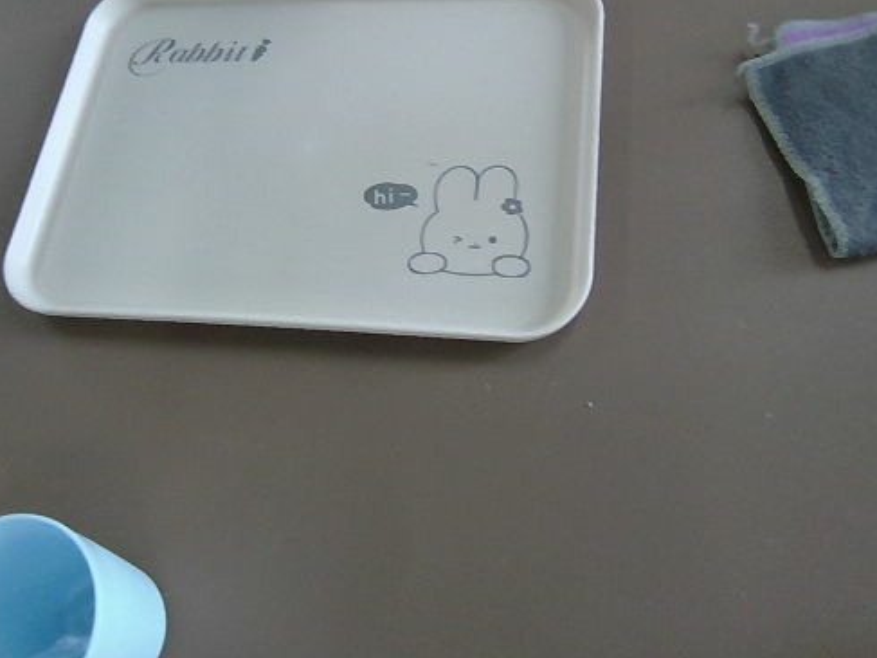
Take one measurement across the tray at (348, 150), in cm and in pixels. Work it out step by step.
True size ≈ 28.8 cm
Edge pixels: (47, 135), (596, 157)
Size in pixels = √((596 - 47)² + (157 - 135)²) = 549 px
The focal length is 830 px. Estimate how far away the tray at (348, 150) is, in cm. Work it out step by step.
Depth = focal length · true size / size in pixels = 830 · 28.8 / 549 = 43.5 cm
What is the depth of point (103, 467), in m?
0.376
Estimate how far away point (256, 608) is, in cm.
34.5
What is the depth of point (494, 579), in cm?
33.9
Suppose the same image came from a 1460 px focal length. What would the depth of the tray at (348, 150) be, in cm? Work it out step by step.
Depth = focal length · true size / size in pixels = 1460 · 28.8 / 549 = 76.6 cm
